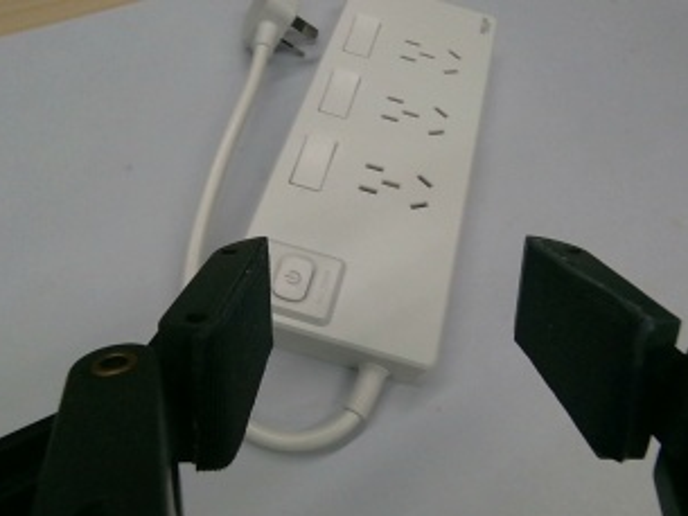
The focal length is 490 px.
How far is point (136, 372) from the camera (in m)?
0.069
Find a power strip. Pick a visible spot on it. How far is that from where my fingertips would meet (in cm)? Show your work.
Where the fingertips would meet: at (407, 279), depth ≈ 11.2 cm
Power strip: at (357, 217), depth ≈ 20.6 cm
Forward = object depth − fingertip depth = 20.6 − 11.2 = 9.4 cm
Right of the fingertips ≈ -1.2 cm
Down from the fingertips ≈ -2.4 cm
Straight-line distance = √(forward² + right² + down²) = √(9.4² + (-1.2)² + (-2.4)²) = 9.8 cm
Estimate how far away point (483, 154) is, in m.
0.259
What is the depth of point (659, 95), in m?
0.305
